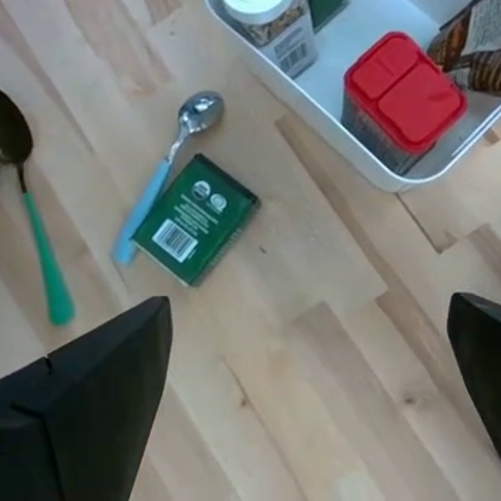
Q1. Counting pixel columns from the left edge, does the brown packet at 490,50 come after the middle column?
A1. yes

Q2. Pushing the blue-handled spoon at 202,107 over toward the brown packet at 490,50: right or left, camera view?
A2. right

